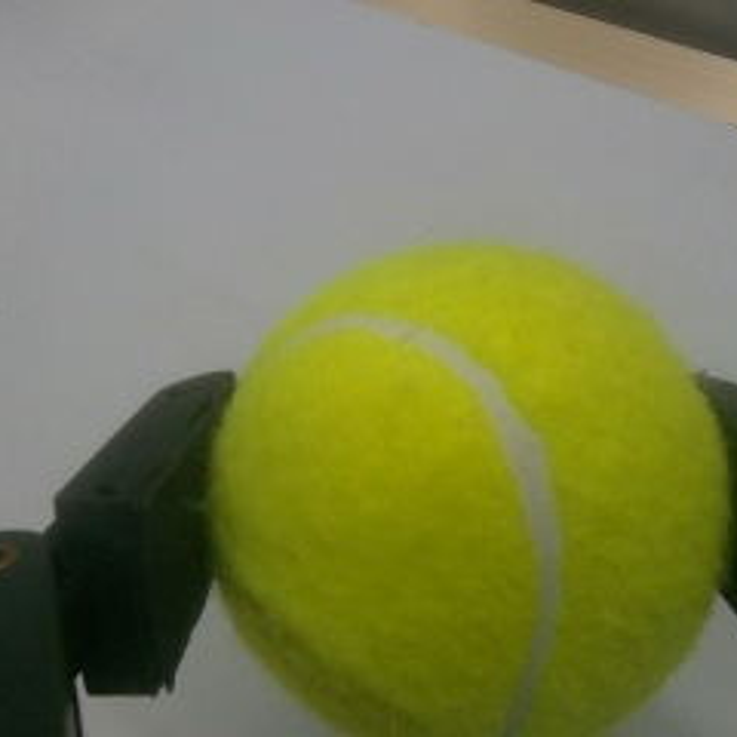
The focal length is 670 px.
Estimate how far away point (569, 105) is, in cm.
28.0
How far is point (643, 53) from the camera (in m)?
0.345
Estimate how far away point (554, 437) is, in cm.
6.7
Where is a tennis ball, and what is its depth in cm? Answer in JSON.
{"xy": [471, 514], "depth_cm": 6.6}
